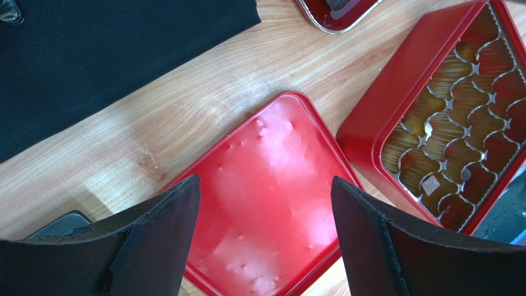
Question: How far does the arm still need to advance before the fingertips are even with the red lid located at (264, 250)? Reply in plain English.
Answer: 0.6 inches along the approach axis.

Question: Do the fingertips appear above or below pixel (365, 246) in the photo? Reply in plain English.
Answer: In the photo, the fingertips are above pixel (365, 246).

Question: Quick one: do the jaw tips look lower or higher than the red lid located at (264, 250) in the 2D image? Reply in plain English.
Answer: In the 2D image, the jaw tips appear higher than the red lid located at (264, 250).

